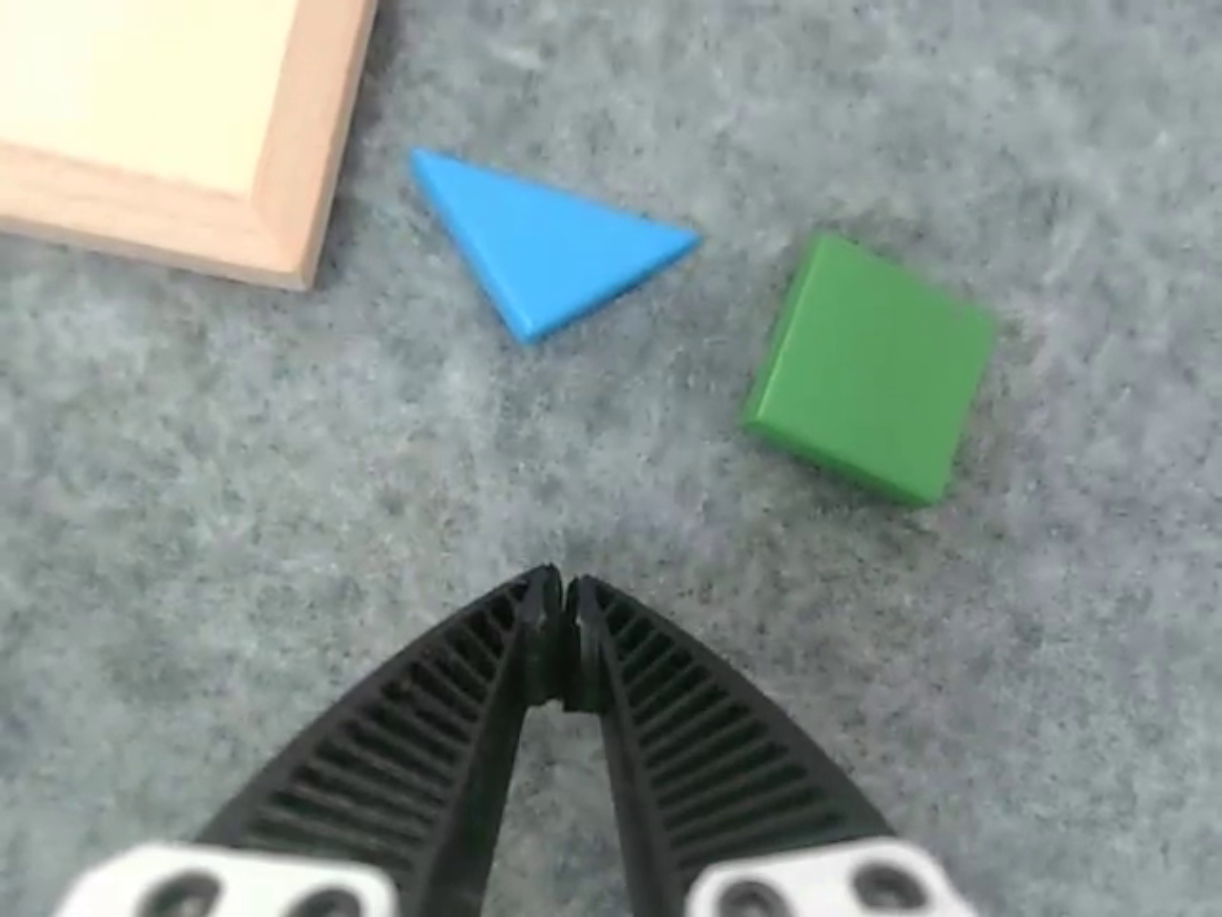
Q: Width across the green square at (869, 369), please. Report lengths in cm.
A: Approximately 3.6 cm.
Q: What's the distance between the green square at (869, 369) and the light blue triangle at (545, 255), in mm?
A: Approximately 57 mm.
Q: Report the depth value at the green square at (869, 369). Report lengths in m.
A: Approximately 0.144 m.
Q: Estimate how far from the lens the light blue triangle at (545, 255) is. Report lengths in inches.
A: Approximately 5.4 in.
